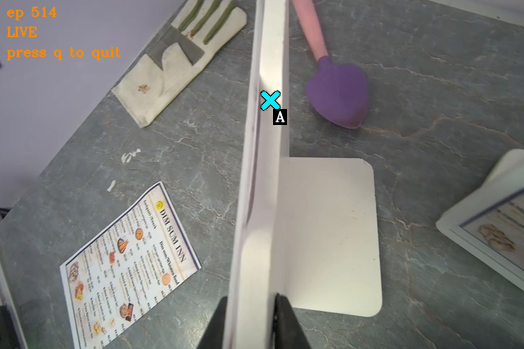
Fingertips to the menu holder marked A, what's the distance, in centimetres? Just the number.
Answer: 7.7
